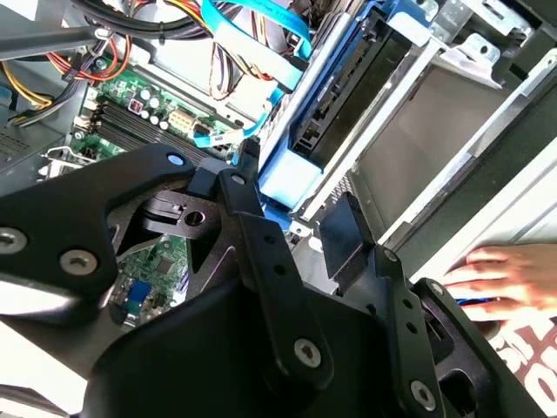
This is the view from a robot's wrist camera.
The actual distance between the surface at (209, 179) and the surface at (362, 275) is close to 2.4 inches.
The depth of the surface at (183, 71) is 11.8 inches.
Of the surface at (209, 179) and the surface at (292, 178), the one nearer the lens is the surface at (209, 179).
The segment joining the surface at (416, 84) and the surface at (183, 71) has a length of 8.0 inches.
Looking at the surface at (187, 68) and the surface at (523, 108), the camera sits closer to the surface at (523, 108).
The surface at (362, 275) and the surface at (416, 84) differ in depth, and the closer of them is the surface at (362, 275).
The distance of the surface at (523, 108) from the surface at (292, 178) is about 4.2 inches.
